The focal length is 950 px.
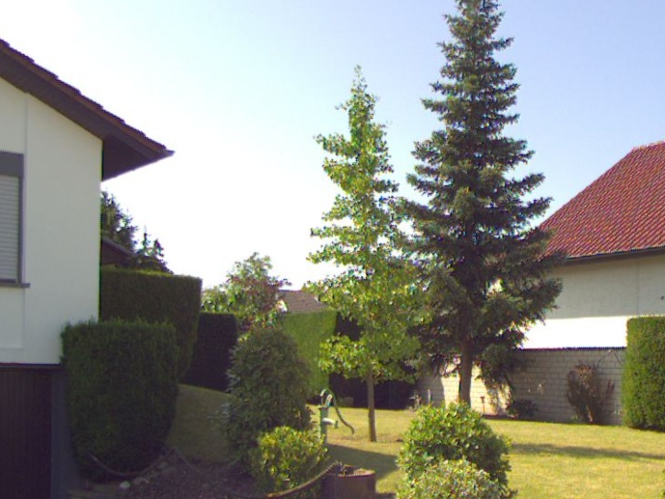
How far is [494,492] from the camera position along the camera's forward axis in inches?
332

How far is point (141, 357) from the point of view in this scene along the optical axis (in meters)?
12.3

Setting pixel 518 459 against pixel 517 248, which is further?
pixel 517 248

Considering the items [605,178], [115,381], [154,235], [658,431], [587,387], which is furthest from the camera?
[154,235]

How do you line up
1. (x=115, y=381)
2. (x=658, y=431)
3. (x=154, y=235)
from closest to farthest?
(x=115, y=381) < (x=658, y=431) < (x=154, y=235)

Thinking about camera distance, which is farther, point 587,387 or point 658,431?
point 587,387

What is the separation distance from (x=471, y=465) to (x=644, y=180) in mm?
20768

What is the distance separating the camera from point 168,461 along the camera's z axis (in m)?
12.6

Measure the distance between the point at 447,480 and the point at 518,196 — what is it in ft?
48.0

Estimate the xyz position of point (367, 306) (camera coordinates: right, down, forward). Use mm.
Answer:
(507, 814, 14018)

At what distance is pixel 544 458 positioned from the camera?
1144 cm

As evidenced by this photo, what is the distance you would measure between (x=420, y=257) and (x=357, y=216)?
826cm

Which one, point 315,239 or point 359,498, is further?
point 315,239

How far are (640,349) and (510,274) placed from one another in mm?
5561

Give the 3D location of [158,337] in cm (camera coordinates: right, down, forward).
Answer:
(-232, 113, 1269)

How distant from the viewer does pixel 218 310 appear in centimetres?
3043

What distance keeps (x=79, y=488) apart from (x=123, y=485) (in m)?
0.61

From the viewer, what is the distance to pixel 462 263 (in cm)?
2202

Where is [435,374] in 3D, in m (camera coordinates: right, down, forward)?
(2.80, 3.28, 25.66)

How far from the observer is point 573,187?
29.7 m

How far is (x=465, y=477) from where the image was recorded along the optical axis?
7299 millimetres

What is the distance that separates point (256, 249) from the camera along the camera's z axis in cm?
7694

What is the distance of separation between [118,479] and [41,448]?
1.39 metres
